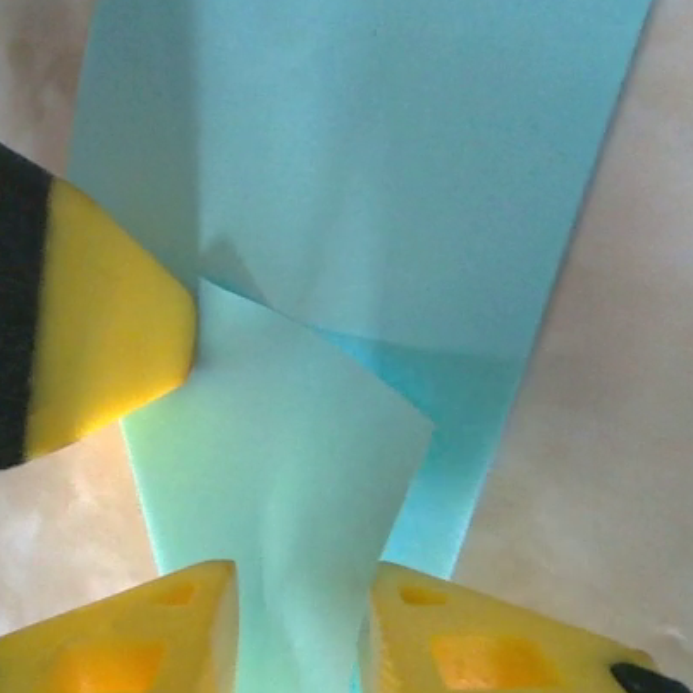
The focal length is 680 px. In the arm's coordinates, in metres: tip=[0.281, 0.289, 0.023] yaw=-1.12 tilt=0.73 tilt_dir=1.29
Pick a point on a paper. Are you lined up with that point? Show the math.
Paper: pixel (380, 109)
Where the gripper would land if lowered straight down: (344, 569)
Error right in the picture ≈ 0.007 m
Error up in the picture ≈ 0.069 m
Picture right, in the arm's axes = (cos(yaw), sin(yaw)) = (cos(-1.12), sin(-1.12)) = (0.436, -0.900)
Picture up, in the arm's axes = (-sin(yaw), cos(yaw)) = (0.900, 0.436)
Move = error right × picture right + error up × picture up = 0.007 × (0.436, -0.900) + 0.069 × (0.900, 0.436) = (0.065, 0.024) m
New position = tip + move = (0.281, 0.289) + (0.065, 0.024) = (0.346, 0.313) m
Distance to move = √(0.065² + 0.024²) = 0.069 m
Lined up (within 0.02 m)? 0.069 ≥ 0.02, so no
